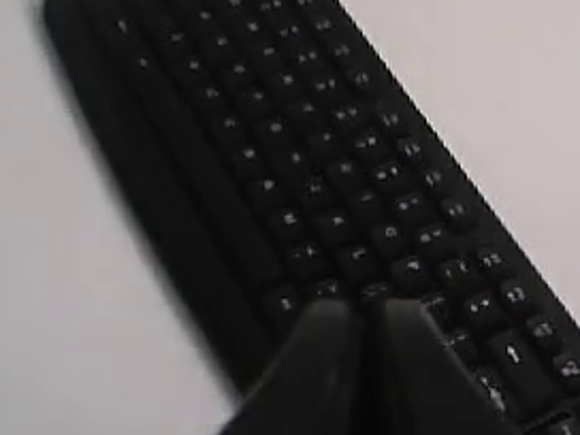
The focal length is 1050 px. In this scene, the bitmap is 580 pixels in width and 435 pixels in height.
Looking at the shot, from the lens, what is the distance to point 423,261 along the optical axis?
0.454 meters

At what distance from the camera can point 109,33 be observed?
1.627 ft

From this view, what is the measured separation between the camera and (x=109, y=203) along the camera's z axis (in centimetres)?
46.6

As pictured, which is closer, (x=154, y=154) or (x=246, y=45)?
(x=154, y=154)

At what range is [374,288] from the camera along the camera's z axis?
440 millimetres

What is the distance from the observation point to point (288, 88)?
19.46 inches

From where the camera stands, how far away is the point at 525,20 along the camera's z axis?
1.974 feet

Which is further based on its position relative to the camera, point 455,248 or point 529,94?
point 529,94

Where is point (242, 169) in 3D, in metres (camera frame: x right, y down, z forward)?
(-0.021, -0.021, 0.462)

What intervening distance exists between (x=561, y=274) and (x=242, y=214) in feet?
0.529

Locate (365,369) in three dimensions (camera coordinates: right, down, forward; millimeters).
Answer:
(7, 14, 100)

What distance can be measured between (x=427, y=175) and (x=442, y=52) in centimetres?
11.8

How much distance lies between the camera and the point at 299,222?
0.451 metres

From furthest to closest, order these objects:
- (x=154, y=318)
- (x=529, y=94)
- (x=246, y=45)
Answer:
(x=529, y=94) → (x=246, y=45) → (x=154, y=318)

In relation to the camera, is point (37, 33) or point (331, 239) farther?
point (37, 33)

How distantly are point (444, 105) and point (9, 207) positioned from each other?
225 millimetres

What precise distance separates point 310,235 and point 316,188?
0.078ft

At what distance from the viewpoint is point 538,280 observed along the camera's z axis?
0.464 m

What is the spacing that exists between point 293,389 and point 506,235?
392mm

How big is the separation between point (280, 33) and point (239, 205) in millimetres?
107

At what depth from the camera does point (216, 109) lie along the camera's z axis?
18.88 inches

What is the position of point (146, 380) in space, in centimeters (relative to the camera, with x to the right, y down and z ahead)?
(-5.6, 6.4, 42.5)

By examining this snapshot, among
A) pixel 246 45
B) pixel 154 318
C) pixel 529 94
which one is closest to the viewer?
pixel 154 318
